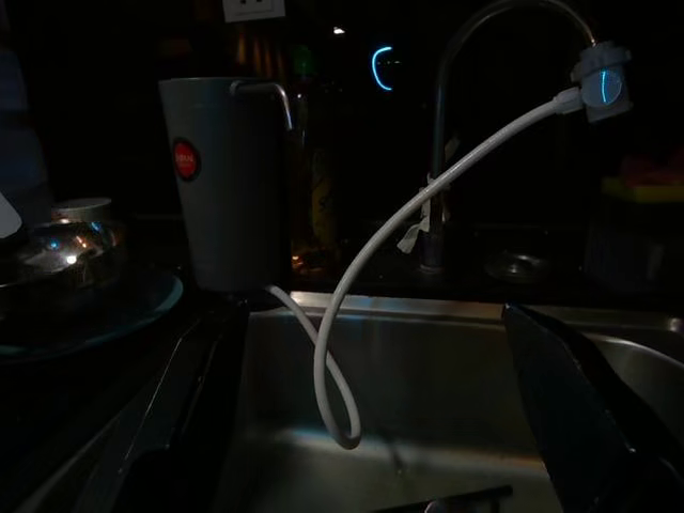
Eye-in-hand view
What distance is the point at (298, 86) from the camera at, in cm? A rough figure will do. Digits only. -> 49
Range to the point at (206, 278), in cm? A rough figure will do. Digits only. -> 50
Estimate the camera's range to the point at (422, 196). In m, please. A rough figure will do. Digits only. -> 0.39
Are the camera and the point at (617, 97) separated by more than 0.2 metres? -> yes
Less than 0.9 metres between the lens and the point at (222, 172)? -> yes
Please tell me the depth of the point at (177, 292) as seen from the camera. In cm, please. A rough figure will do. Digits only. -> 46
